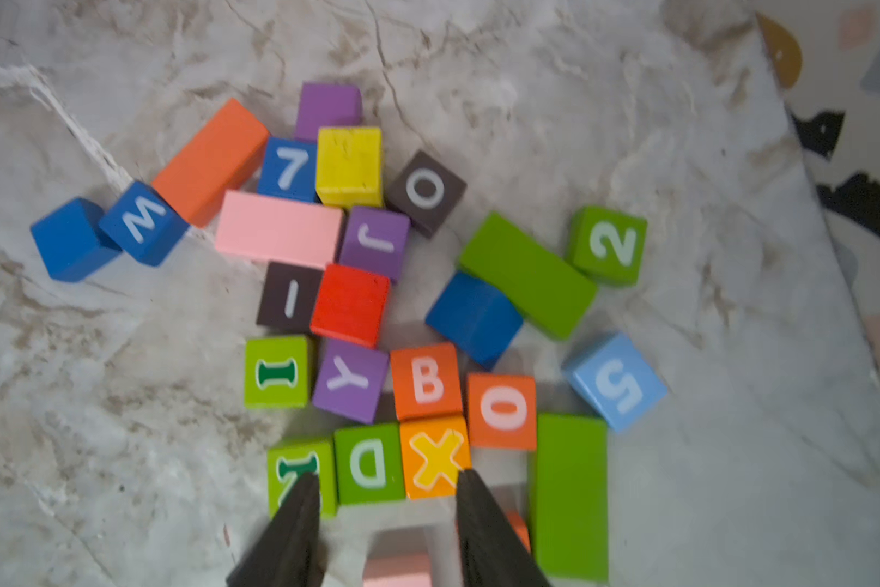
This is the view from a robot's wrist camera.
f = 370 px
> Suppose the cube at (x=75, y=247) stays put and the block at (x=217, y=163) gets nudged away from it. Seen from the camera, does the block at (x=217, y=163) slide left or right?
right
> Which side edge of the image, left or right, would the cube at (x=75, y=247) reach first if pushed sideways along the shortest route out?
left
